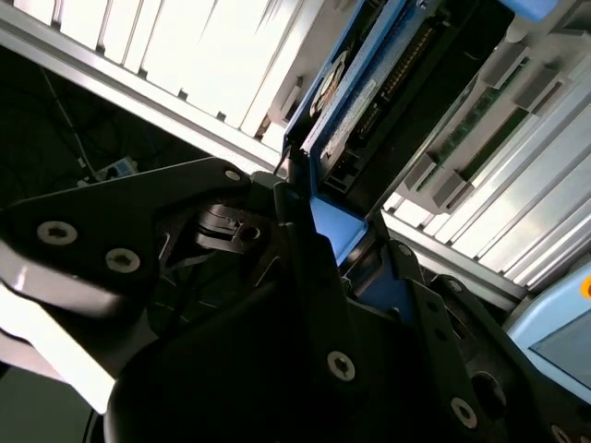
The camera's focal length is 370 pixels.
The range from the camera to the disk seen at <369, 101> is 12.3 centimeters.
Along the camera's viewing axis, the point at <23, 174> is 128.0 centimeters out.
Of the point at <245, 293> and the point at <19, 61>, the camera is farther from the point at <19, 61>.
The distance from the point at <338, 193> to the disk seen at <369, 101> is 3.3 centimeters.
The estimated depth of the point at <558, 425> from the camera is 8.2 centimeters.
